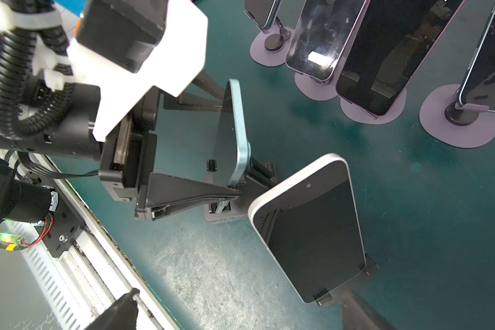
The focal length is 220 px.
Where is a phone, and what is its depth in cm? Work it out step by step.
Location: (302, 216)
Edge pixels: (273, 257), (355, 205)
Size in pixels = √((355 - 273)² + (257 - 205)²) = 97 px
Real size ≈ 7.0 cm
Distance from the camera = focal length × real size / size in pixels = 220 × 7.0 / 97 = 15.9 cm
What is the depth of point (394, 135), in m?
0.294
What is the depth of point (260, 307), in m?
0.275
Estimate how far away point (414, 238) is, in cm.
25.5
